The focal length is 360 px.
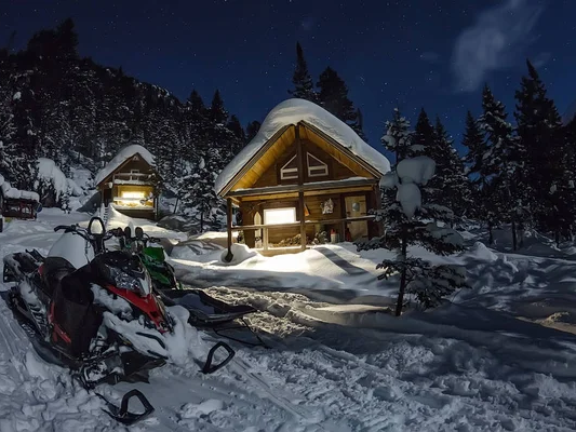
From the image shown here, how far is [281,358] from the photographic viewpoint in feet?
13.9

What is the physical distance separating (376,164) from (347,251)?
15.2ft

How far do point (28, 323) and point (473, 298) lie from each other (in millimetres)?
7735

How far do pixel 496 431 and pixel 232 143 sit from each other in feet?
199

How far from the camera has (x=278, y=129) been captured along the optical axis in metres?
16.2

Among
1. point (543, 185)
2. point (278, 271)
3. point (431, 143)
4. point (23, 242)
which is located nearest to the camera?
point (278, 271)

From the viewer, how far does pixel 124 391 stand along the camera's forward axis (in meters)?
3.19

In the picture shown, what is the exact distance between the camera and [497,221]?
35333 mm

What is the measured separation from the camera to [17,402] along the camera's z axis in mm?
2723

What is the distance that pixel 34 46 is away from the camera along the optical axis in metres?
59.5

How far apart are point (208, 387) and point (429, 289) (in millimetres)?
3797

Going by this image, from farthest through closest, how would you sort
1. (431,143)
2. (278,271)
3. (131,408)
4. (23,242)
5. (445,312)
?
(431,143) → (23,242) → (278,271) → (445,312) → (131,408)

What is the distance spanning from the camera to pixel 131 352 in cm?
304

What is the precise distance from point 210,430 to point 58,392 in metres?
1.45

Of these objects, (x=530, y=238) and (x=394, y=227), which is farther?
(x=530, y=238)

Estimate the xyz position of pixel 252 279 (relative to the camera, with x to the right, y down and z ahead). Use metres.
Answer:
(-1.11, 1.94, 11.00)

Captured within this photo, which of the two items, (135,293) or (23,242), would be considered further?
(23,242)

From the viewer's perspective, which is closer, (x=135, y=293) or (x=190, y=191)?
(x=135, y=293)

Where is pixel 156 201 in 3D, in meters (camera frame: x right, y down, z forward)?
(-14.27, -1.58, 38.22)

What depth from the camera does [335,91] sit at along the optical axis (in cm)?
4733

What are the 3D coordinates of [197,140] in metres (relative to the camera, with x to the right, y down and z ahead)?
(-15.87, -13.11, 61.99)

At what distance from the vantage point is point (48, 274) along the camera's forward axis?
4.22m

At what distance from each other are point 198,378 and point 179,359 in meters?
0.50
